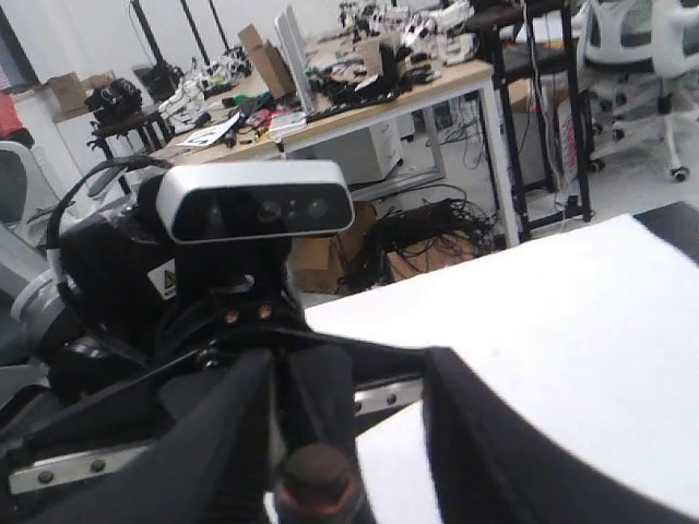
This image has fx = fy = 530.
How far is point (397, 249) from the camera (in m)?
2.01
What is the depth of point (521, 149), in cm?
241.2
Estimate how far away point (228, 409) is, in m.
0.09
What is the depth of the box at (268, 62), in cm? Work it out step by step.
True span ≈ 29.2 cm
Endpoints: (247, 26), (287, 93)
Span in the image = √((287 - 247)² + (93 - 26)²) = 78 px
Depth = focal length × true span / span in the image = 530 × 29.2 / 78 = 198.4 cm
